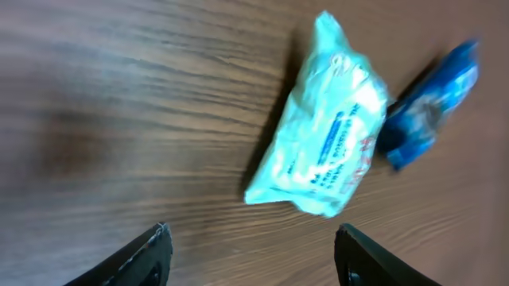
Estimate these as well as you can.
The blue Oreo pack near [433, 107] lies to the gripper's right.
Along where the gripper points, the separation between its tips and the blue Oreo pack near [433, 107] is seventeen centimetres.
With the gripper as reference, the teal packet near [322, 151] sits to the right.
